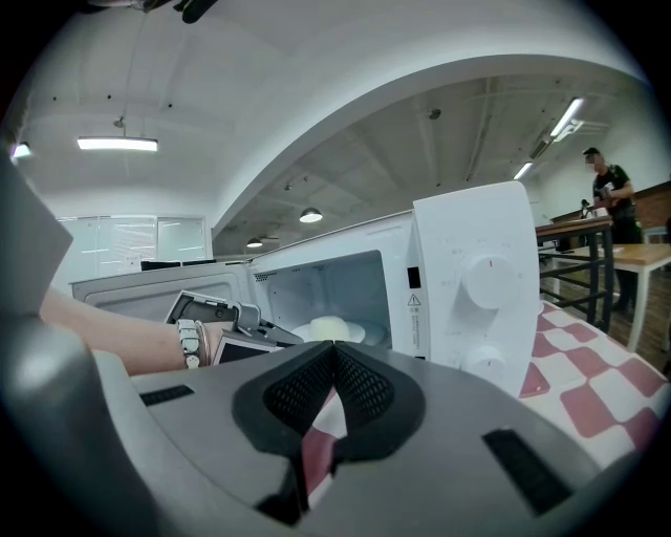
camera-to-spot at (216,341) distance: 12.2 centimetres
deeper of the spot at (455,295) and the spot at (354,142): the spot at (354,142)
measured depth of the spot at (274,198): 376.8 centimetres
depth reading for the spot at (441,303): 11.3 centimetres
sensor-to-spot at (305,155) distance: 262.2 centimetres
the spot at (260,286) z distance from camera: 32.6 centimetres
